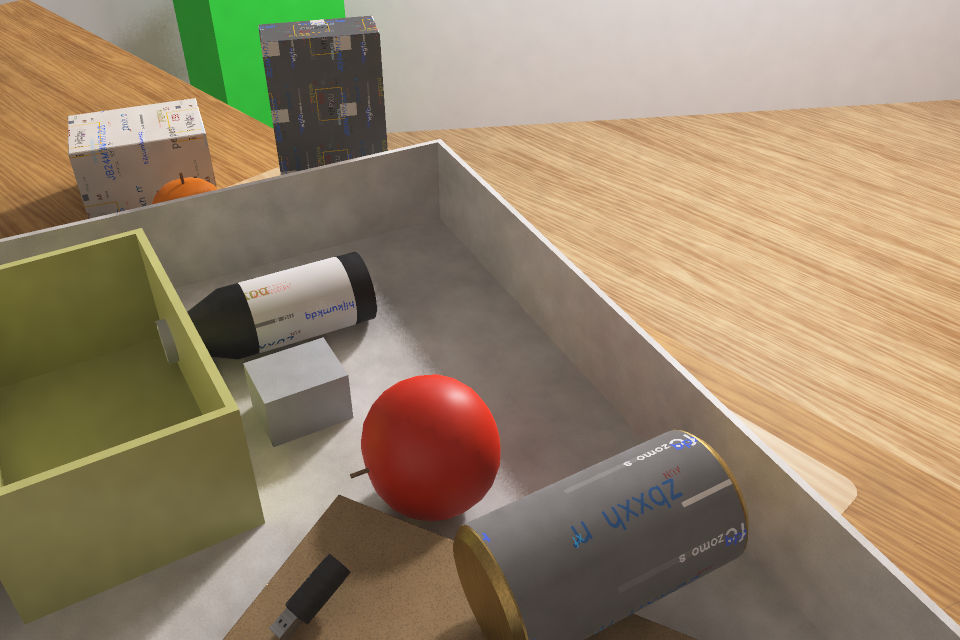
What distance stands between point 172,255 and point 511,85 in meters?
2.43

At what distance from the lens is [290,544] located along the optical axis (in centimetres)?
48.4

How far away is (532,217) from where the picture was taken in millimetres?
2554

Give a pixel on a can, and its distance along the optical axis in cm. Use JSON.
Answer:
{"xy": [602, 541], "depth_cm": 36.7}

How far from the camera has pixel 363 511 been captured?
461mm

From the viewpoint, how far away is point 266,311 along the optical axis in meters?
0.58

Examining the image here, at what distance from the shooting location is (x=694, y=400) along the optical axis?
0.48m

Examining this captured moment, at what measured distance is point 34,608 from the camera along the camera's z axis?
0.44 metres

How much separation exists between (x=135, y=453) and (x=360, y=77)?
364 mm

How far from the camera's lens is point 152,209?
0.63 meters

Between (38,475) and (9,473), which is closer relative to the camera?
(38,475)

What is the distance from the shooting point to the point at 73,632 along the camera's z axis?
1.447 ft

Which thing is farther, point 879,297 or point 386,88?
point 386,88

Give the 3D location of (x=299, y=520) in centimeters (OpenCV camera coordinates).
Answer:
(-10.2, 11.4, 49.7)

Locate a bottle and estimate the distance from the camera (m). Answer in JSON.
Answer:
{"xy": [280, 308], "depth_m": 0.587}

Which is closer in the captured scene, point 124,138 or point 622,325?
point 622,325

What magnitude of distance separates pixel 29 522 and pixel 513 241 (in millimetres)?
360

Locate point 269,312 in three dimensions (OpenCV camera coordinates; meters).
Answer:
(-0.140, -0.005, 0.584)

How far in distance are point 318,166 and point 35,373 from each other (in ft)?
0.86
